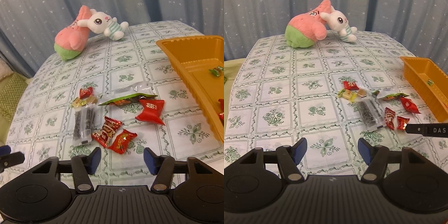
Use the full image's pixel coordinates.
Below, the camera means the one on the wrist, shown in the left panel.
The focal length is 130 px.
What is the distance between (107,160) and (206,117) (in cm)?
18.4

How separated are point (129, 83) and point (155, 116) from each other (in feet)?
0.42

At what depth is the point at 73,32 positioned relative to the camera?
16.16 inches

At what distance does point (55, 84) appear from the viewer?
406 mm

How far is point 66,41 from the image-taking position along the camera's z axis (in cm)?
41.5

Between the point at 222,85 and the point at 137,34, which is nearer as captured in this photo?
the point at 222,85

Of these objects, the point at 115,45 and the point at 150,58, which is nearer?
the point at 150,58

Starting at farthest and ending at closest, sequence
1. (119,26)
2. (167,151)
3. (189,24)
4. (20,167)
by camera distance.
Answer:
(189,24)
(119,26)
(20,167)
(167,151)

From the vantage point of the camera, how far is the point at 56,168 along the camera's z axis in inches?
2.85

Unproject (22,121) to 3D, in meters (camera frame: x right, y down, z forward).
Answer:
(-0.309, 0.027, 0.365)

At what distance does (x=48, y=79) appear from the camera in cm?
46.2

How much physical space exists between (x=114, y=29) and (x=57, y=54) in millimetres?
385

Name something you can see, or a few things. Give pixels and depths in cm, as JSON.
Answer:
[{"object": "orange tray", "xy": [179, 57], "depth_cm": 27.2}, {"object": "small red candy", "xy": [122, 141], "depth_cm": 19.5}, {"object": "larger red pillow pack", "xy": [151, 110], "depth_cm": 19.7}, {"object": "yellow sweet", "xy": [81, 102], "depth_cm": 29.5}, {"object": "green-edged pouch", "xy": [129, 97], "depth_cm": 23.7}]

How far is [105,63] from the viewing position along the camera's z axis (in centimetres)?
37.4

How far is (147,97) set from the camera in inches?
9.16

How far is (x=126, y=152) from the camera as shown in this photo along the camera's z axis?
19.8cm

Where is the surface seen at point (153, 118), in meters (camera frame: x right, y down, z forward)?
(0.063, 0.010, 0.191)

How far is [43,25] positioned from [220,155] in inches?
45.06
